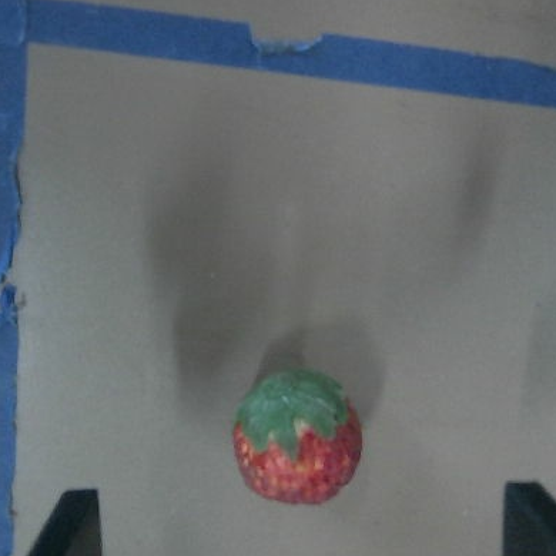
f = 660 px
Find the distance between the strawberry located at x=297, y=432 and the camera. ~15.2 centimetres
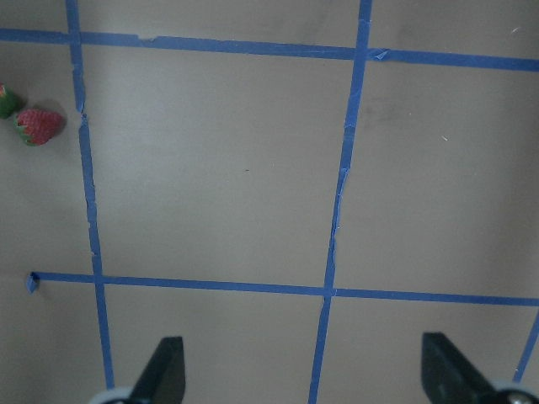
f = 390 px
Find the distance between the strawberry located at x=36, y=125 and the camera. ~33.7 centimetres
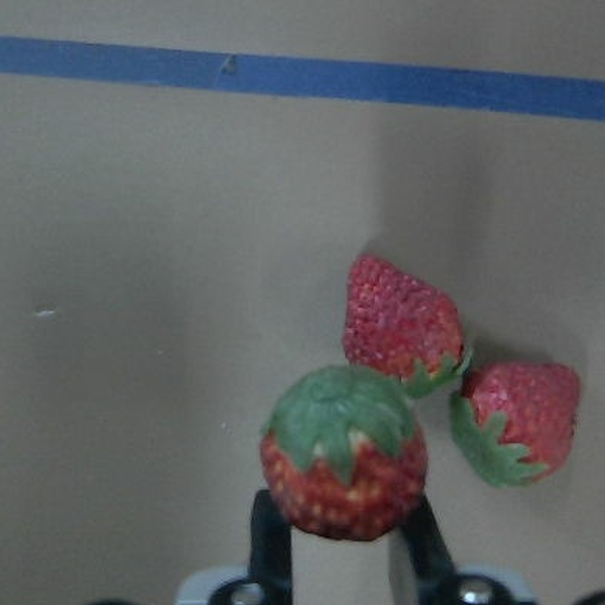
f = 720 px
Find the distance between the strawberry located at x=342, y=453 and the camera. ~12.5 centimetres
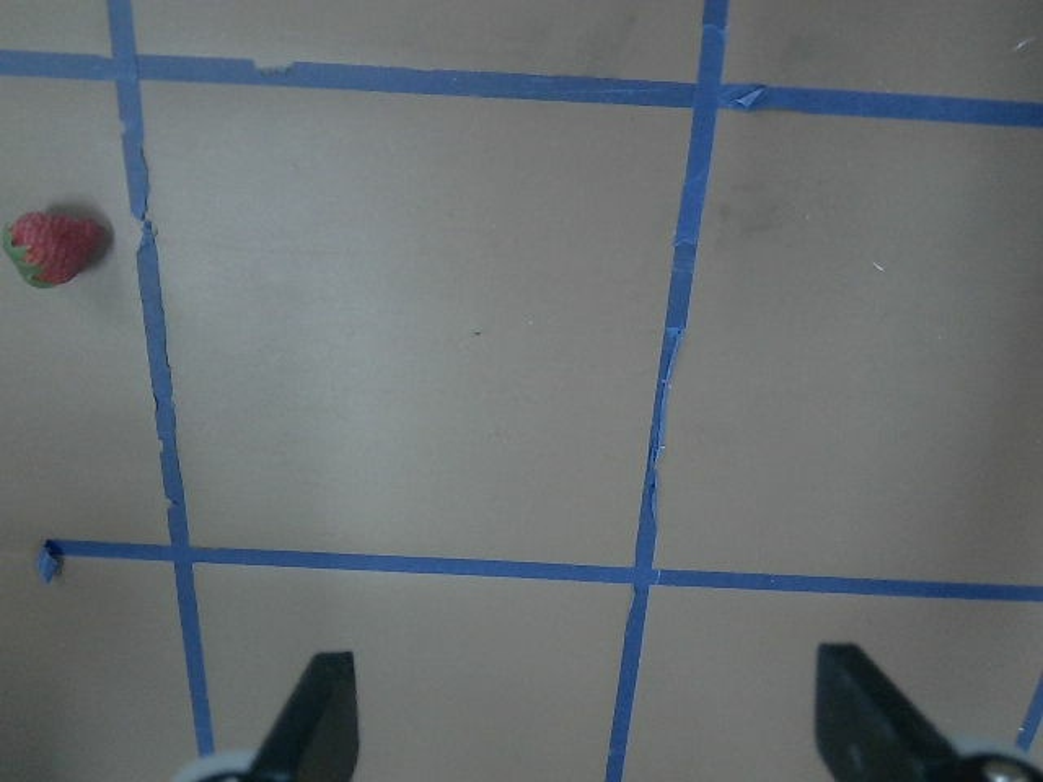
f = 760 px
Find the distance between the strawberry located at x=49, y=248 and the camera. ~32.1 centimetres
